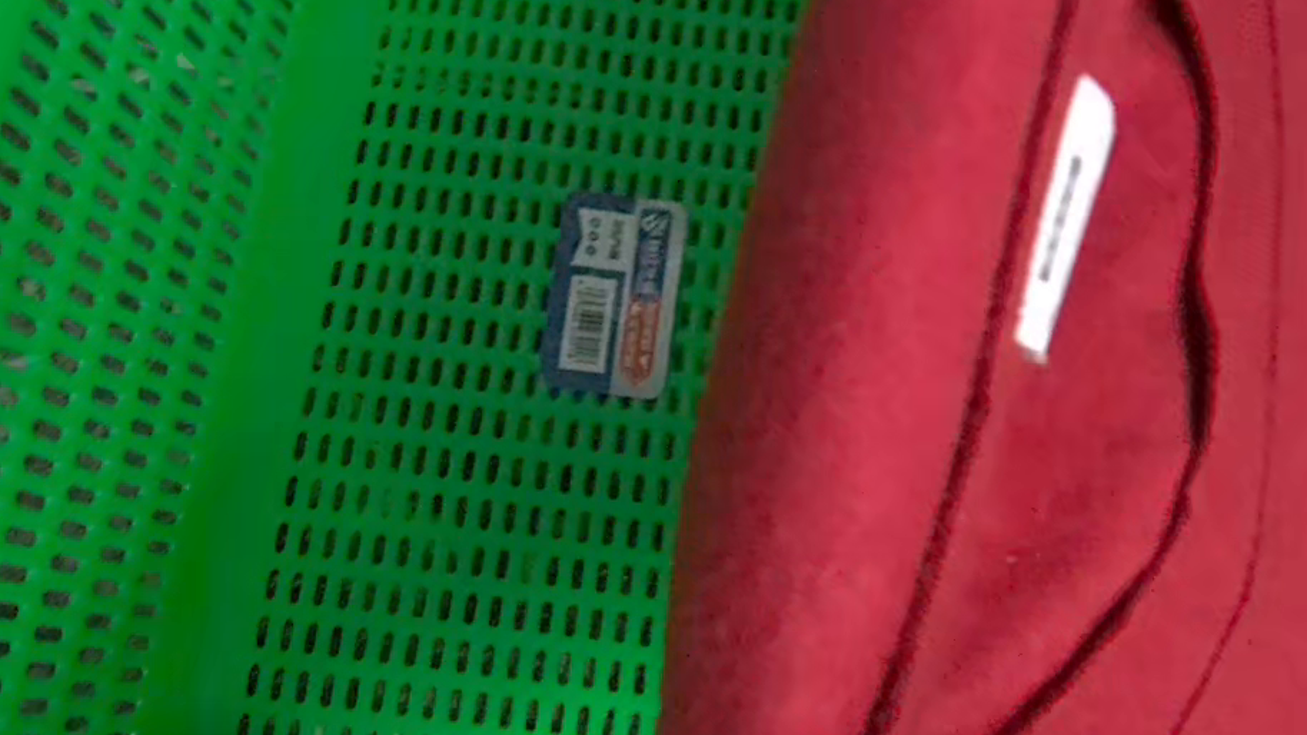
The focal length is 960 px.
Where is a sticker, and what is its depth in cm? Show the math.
Location: (621, 236)
Edge pixels: (599, 394), (627, 199)
Apparent size = √((627 − 599)² + (394 − 199)²) = 197 px
Real size ≈ 5.2 cm
Depth = focal length × real size ÷ apparent size = 960 × 5.2 ÷ 197 = 25.3 cm
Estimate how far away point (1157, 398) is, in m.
0.136
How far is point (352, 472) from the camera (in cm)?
25.4
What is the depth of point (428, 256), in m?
0.264
